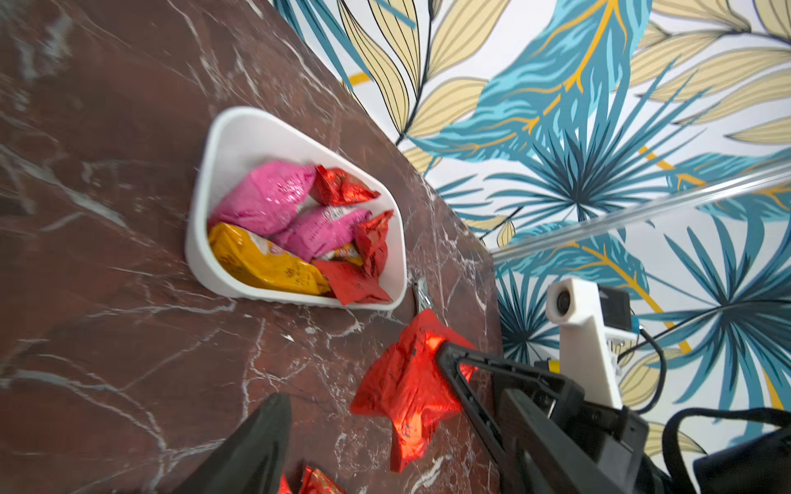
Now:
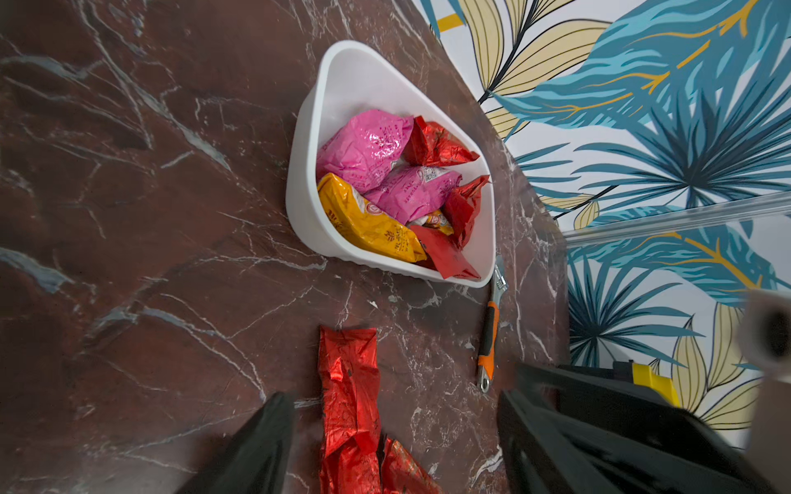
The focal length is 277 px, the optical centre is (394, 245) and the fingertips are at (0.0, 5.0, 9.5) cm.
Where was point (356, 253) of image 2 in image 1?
[254, 293]
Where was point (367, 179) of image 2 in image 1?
[269, 223]
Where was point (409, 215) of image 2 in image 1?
[313, 251]
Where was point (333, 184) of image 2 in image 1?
[225, 232]
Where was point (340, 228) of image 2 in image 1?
[239, 270]
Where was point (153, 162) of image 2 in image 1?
[34, 227]
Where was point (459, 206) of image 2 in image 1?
[362, 239]
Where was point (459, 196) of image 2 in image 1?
[363, 231]
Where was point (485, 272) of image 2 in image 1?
[397, 295]
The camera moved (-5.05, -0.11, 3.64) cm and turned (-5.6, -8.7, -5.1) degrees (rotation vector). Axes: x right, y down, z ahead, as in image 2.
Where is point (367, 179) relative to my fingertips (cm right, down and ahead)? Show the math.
Same point in image 1: (269, 223)
Lens distortion: small
Corrected for the turn = (269, 223) rotated by (5.6, 8.7, 5.1) degrees = (319, 189)
Disparity in x = 319 − 367 = -48 px
Pixels from centre = 319 − 394 = -75 px
Depth = (focal length × move right − pixels from centre × move ahead) ÷ disparity = (277 × (-5.05) − (-75) × 3.64) ÷ (-48) = (-1398.85 − (-273)) ÷ (-48) = -1125.85 ÷ (-48) = 23.5 cm
Right of the camera ≈ -2.3 cm
Down from the camera ≈ -5.3 cm
From the fingertips = (right, down, depth) − fingertips = (-2.3, -5.3, 23.5) − (0.0, 5.0, 9.5) = (-2.3, -10.3, 14.0) cm
Is that point where the fingertips would close? no
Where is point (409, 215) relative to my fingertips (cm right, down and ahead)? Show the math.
Same point in image 1: (313, 251)
Lens distortion: small
Corrected for the turn = (313, 251) rotated by (5.6, 8.7, 5.1) degrees = (358, 219)
Disparity in x = 358 − 409 = -51 px
Pixels from centre = 358 − 394 = -36 px
Depth = (focal length × move right − pixels from centre × move ahead) ÷ disparity = (277 × (-5.05) − (-36) × 3.64) ÷ (-51) = (-1398.85 − (-131.04)) ÷ (-51) = -1267.81 ÷ (-51) = 24.9 cm
Right of the camera = (x − centre x) × depth ÷ focal length = (409 − 394) × 24.9 ÷ 277 = 1.3 cm
Down from the camera = (y − centre y) × depth ÷ focal length = (215 − 245) × 24.9 ÷ 277 = -2.7 cm
From the fingertips = (right, down, depth) − fingertips = (1.3, -2.7, 24.9) − (0.0, 5.0, 9.5) = (1.3, -7.7, 15.4) cm
Is that point where the fingertips would close? no
